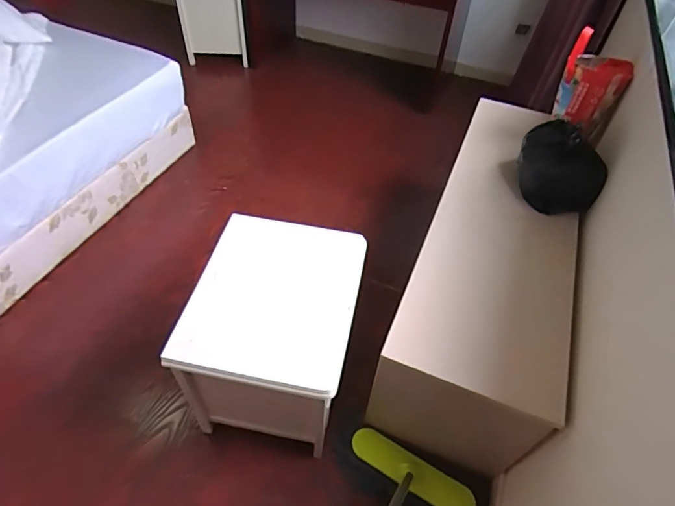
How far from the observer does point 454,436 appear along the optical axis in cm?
113.2

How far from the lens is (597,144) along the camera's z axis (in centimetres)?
138.9

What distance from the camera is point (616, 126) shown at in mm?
1324

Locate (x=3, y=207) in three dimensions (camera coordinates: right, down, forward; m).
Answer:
(-1.057, -0.143, 1.401)

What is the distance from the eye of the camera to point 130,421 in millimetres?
1408

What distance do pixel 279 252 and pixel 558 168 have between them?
2.679 ft

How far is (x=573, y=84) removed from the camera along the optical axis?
1.34 meters

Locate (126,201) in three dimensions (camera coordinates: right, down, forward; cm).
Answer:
(-91.9, -22.5, 192.6)

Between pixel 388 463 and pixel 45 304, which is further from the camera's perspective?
pixel 45 304

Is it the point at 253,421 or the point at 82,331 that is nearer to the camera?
the point at 253,421

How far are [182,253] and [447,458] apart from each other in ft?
4.04

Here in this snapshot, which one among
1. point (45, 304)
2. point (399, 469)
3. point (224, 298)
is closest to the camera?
point (224, 298)

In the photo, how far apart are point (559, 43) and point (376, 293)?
4.352 feet

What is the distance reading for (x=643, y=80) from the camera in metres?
1.26

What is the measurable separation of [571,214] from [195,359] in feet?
3.70

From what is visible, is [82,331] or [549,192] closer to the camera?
[549,192]

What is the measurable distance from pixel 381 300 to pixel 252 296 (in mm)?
824

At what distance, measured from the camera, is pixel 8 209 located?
141.0 cm

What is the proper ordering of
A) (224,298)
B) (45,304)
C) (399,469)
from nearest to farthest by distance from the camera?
(224,298), (399,469), (45,304)

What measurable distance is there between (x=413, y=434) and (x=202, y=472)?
60.6 cm

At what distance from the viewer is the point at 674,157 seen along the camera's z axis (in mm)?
781

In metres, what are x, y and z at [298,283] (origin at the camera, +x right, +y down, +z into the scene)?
(-0.099, 0.076, 1.118)

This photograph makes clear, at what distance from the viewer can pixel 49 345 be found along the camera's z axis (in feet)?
5.15
